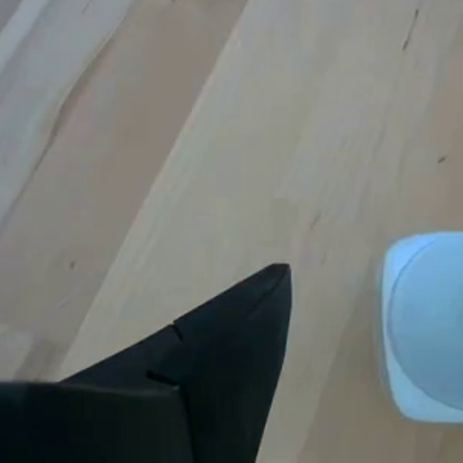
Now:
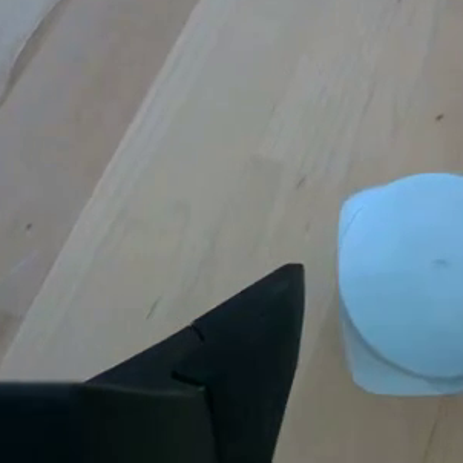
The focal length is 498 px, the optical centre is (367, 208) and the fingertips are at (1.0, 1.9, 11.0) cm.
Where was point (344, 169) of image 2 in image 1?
[355, 208]
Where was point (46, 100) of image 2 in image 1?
[87, 147]
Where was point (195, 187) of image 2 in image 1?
[221, 226]
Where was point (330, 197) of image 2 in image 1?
[344, 233]
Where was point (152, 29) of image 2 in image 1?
[180, 79]
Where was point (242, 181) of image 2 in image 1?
[264, 220]
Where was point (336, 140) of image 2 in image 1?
[348, 181]
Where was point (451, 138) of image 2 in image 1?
[453, 179]
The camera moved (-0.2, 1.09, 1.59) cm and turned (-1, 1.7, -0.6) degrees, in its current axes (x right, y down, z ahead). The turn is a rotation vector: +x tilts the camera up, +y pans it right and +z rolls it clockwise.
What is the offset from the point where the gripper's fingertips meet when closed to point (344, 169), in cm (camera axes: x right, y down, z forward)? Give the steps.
Match in image 1: (355, 208)
Lens distortion: small
Corrected for the turn = (355, 208) rotated by (1, -1.7, 0.6) degrees = (340, 199)
Shift in y = 199 - 169 = 30 px
Pixels from centre = 199 - 208 = -9 px
Depth = (focal length · move down - pixels from centre · move ahead) / shift = (498 · 1.09 - (-9) · 1.59) / 30 = (542.82 - (-14.31)) / 30 = 557.13 / 30 = 18.6 cm
Right of the camera = (x - centre x) · depth / focal length = (344 - 367) · 18.6 / 498 = -0.9 cm
Down from the camera = (y - centre y) · depth / focal length = (169 - 208) · 18.6 / 498 = -1.5 cm
Offset = (right, down, depth) - fingertips = (-0.9, -1.5, 18.6) - (1.0, 1.9, 11.0) = (-1.9, -3.4, 7.6) cm
If I closed now, would that point be between the fingertips? no
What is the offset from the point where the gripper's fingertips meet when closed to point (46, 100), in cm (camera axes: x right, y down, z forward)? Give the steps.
Match in image 1: (87, 147)
Lens distortion: small
Corrected for the turn = (87, 147) rotated by (1, -1.7, 0.6) degrees = (67, 134)
Shift in y = 134 - 100 = 34 px
Pixels from centre = 134 - 208 = -74 px
Depth = (focal length · move down - pixels from centre · move ahead) / shift = (498 · 1.09 - (-74) · 1.59) / 34 = (542.82 - (-117.66)) / 34 = 660.48 / 34 = 19.4 cm
Right of the camera ≈ -12.7 cm
Down from the camera ≈ -4.3 cm
Offset = (right, down, depth) - fingertips = (-12.7, -4.3, 19.4) - (1.0, 1.9, 11.0) = (-13.7, -6.2, 8.4) cm
If I closed now, would that point be between the fingertips? no
